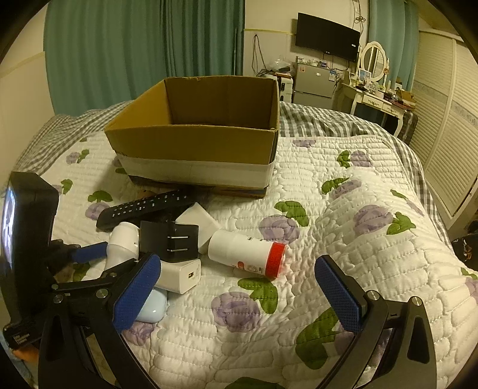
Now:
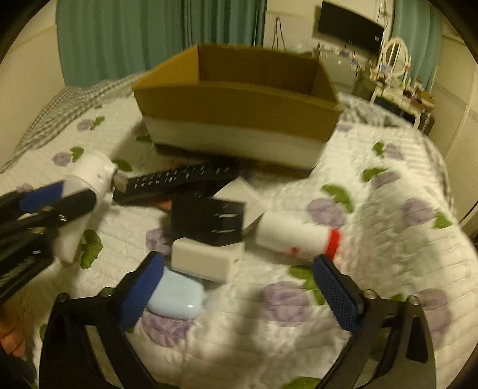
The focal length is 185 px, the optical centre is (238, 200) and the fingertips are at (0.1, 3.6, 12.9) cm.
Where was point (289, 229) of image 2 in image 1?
[234, 246]
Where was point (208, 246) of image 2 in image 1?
[165, 263]
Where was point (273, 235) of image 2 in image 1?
[221, 252]
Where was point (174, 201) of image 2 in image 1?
[141, 227]
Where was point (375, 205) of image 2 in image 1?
[330, 216]
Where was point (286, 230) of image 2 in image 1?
[231, 247]
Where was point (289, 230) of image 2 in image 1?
[235, 247]
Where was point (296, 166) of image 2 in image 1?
[248, 187]
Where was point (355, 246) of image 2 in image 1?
[304, 258]
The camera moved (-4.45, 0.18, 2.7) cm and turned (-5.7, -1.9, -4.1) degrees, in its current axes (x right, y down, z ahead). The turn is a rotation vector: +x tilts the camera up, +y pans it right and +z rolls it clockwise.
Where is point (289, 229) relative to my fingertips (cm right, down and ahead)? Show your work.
Same point in image 1: (234, 246)
Lens distortion: small
Corrected for the turn = (234, 246) rotated by (5.7, 1.9, 4.1) degrees = (238, 227)
Shift in x = 238 - 289 = -51 px
Pixels from centre = 238 - 238 = 0 px
Depth = (focal length * move right - pixels from centre * move ahead) / shift = (185 * (-4.45) - 0 * 2.7) / (-51) = (-823.25 - 0) / (-51) = -823.25 / (-51) = 16.1 cm
Right of the camera = (x - centre x) * depth / focal length = (289 - 238) * 16.1 / 185 = 4.4 cm
Down from the camera = (y - centre y) * depth / focal length = (229 - 200) * 16.1 / 185 = 2.5 cm
From the fingertips = (right, down, depth) - fingertips = (4.4, 2.5, 16.1) - (0.1, 3.6, 12.9) = (4.3, -1.1, 3.2) cm
Between the fingers? no
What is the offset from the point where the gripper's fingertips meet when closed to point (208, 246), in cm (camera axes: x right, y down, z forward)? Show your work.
Same point in image 1: (165, 263)
Lens distortion: too large to triangulate
Depth by eye ~ 14.4 cm
Right of the camera = (x - centre x) * depth / focal length = (208 - 238) * 14.4 / 185 = -2.3 cm
Down from the camera = (y - centre y) * depth / focal length = (246 - 200) * 14.4 / 185 = 3.6 cm
From the fingertips = (right, down, depth) - fingertips = (-2.3, 3.6, 14.4) - (0.1, 3.6, 12.9) = (-2.4, 0.0, 1.5) cm
Between the fingers? maybe
